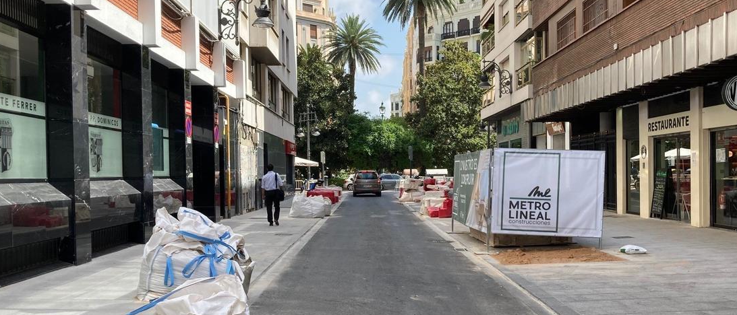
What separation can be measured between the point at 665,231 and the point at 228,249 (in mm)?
12384

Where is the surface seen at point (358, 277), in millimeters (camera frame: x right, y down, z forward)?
(-150, 1774, 9522)

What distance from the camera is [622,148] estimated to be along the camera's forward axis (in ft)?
75.3

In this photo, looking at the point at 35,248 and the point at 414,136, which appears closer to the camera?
the point at 35,248

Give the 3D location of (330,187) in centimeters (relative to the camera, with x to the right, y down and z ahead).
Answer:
(-206, 161, 3457)

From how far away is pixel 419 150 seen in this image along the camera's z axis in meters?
63.6

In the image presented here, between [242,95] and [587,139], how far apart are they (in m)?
14.0

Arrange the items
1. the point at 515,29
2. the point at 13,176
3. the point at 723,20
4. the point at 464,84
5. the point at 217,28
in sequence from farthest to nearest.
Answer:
1. the point at 464,84
2. the point at 515,29
3. the point at 217,28
4. the point at 723,20
5. the point at 13,176

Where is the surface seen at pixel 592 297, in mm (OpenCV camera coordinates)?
(2783, 1740, 8083)

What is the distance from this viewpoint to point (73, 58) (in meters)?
10.6

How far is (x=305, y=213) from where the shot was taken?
75.5 ft

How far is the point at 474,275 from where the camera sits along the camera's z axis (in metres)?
9.85

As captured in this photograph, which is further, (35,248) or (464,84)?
(464,84)

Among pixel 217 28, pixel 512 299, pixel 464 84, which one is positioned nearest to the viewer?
pixel 512 299

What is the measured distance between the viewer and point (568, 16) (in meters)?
26.4

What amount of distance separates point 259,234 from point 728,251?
10.4 m

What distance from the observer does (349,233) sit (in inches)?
664

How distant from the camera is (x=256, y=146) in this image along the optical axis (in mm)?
28849

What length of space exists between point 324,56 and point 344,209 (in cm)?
4037

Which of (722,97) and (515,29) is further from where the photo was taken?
(515,29)

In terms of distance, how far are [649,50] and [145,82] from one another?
12.6 m

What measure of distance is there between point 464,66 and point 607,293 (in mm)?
51406

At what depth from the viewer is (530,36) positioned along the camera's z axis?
32.0 m
